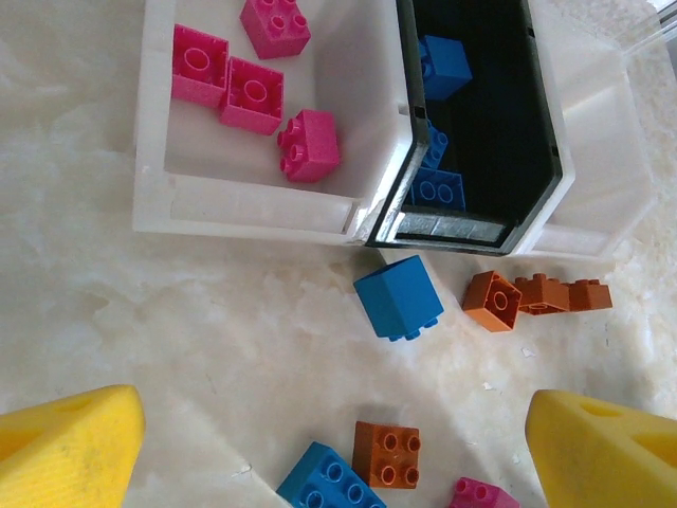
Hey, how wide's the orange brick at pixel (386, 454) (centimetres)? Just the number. 3.6
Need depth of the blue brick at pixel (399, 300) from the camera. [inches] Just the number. 9.3
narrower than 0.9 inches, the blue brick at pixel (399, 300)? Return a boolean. False
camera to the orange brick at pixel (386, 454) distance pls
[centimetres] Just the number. 22.5
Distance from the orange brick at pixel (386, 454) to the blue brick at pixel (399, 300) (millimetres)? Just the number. 84
